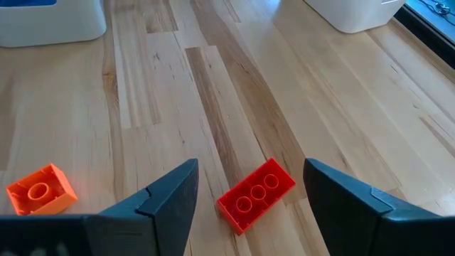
### Relative to the gripper, is the small orange block located at (x=41, y=195) on the right or the left in this photo?
left

### As the camera sees it, how much left or right, up or down, and forward or back does the small orange block located at (x=41, y=195) need to travel to get to the red block located at (x=249, y=200)? (Unit: inches)
right by 6.3, down by 0.2 and forward by 0.4

